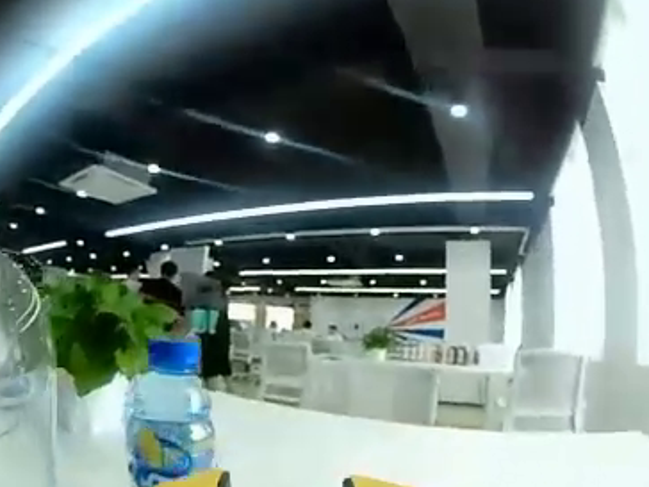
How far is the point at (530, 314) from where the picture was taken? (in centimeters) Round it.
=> approx. 510cm
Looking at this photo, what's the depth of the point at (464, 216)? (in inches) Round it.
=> approx. 195in
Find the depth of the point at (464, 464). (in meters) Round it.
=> approx. 0.60m
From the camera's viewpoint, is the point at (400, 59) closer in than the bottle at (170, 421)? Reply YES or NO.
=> NO
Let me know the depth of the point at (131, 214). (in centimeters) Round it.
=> approx. 464cm
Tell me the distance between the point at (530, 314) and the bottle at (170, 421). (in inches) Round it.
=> approx. 234in
